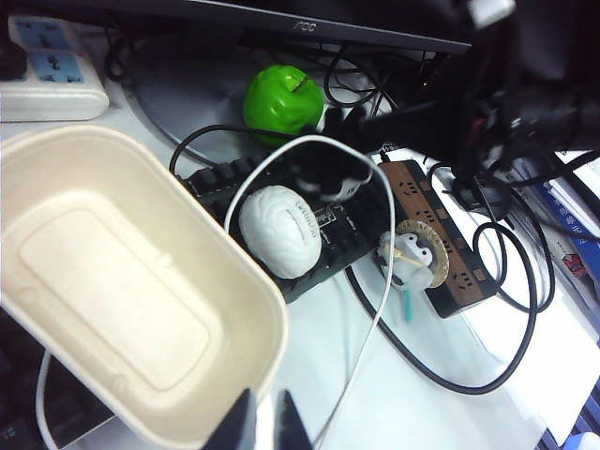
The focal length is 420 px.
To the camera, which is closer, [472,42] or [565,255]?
[472,42]

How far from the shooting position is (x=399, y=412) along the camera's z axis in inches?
14.85

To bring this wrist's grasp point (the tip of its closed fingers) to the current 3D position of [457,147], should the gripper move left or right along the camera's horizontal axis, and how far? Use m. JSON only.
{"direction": "right", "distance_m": 0.126}

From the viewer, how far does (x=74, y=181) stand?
0.261 metres

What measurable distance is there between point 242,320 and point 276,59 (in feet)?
1.347

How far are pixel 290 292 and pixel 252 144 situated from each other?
0.585 feet

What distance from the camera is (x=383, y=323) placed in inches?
16.41

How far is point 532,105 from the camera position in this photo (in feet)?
1.022

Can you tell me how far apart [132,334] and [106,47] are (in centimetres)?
31.9

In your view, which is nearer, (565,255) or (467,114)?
(467,114)

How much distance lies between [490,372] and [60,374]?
0.410m

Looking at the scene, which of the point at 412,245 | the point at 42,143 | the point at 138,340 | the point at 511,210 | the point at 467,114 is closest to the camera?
the point at 42,143

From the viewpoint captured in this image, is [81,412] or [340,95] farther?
[340,95]

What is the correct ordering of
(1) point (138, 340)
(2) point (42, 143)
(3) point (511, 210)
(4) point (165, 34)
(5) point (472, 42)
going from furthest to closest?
(3) point (511, 210) → (5) point (472, 42) → (4) point (165, 34) → (1) point (138, 340) → (2) point (42, 143)

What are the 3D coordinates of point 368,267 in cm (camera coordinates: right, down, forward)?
(6.5, 4.4, 45.4)

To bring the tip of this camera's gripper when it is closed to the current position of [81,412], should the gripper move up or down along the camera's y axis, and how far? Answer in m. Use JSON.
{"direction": "down", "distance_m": 0.064}

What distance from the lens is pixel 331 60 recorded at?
64.5 centimetres

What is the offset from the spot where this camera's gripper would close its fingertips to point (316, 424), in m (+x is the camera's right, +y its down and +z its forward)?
(0.016, 0.116, 0.236)

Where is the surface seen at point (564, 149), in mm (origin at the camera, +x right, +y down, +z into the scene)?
(195, -58, 325)

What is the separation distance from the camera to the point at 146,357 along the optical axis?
253mm

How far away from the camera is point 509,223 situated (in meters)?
0.653

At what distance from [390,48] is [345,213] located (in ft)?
1.404

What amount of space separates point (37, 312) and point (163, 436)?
0.308 feet

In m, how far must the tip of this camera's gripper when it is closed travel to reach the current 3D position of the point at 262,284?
0.179

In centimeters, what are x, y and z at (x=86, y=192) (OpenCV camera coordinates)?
(-13.9, -2.1, 26.9)

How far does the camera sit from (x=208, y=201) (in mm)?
345

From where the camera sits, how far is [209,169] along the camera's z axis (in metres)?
0.354
